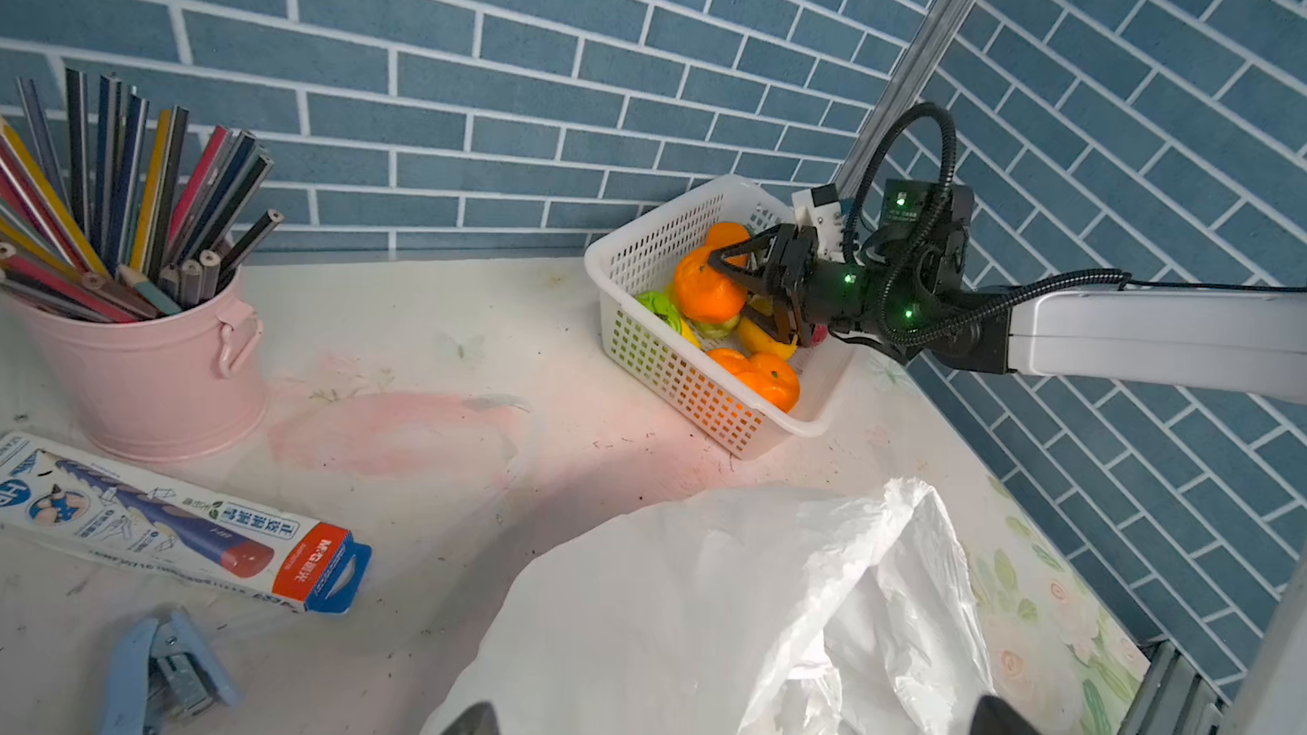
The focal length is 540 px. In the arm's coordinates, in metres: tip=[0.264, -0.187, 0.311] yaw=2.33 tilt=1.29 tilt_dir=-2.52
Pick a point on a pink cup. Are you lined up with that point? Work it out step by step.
Pink cup: pixel (165, 386)
Going straight down, the gripper lands: below the picture
Gap right in the picture ≈ -0.248 m
Gap up in the picture ≈ 0.196 m
Picture right, in the arm's axes = (cos(yaw), sin(yaw)) = (cos(2.33), sin(2.33)) = (-0.688, 0.725)
Picture up, in the arm's axes = (-sin(yaw), cos(yaw)) = (-0.725, -0.688)
Move = gap right · picture right + gap up · picture up = -0.248 · (-0.688, 0.725) + 0.196 · (-0.725, -0.688) = (0.029, -0.315) m
Target = tip + move = (0.264, -0.187) + (0.029, -0.315) = (0.293, -0.502) m
Length of the move = √(0.029² + (-0.315)²) = 0.316 m
Lined up (within 0.02 m)? 0.316 ≥ 0.02, so no
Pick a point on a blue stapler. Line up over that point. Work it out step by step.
Blue stapler: pixel (171, 679)
Going straight down, the gripper lands: below the picture
Gap right in the picture ≈ -0.182 m
Gap up in the picture ≈ 0.072 m
Picture right, in the arm's axes = (cos(yaw), sin(yaw)) = (cos(2.33), sin(2.33)) = (-0.688, 0.725)
Picture up, in the arm's axes = (-sin(yaw), cos(yaw)) = (-0.725, -0.688)
Move = gap right · picture right + gap up · picture up = -0.182 · (-0.688, 0.725) + 0.072 · (-0.725, -0.688) = (0.073, -0.181) m
Target = tip + move = (0.264, -0.187) + (0.073, -0.181) = (0.337, -0.368) m
Length of the move = √(0.073² + (-0.181)²) = 0.195 m
Already lined up (within 0.02 m)? 0.195 ≥ 0.02, so no
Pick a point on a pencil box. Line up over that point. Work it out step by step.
Pencil box: pixel (96, 507)
Going straight down, the gripper lands: below the picture
Gap right in the picture ≈ -0.264 m
Gap up in the picture ≈ 0.149 m
Picture right, in the arm's axes = (cos(yaw), sin(yaw)) = (cos(2.33), sin(2.33)) = (-0.688, 0.725)
Picture up, in the arm's axes = (-sin(yaw), cos(yaw)) = (-0.725, -0.688)
Move = gap right · picture right + gap up · picture up = -0.264 · (-0.688, 0.725) + 0.149 · (-0.725, -0.688) = (0.074, -0.294) m
Target = tip + move = (0.264, -0.187) + (0.074, -0.294) = (0.338, -0.481) m
Length of the move = √(0.074² + (-0.294)²) = 0.303 m
Already lined up (within 0.02 m)? 0.303 ≥ 0.02, so no
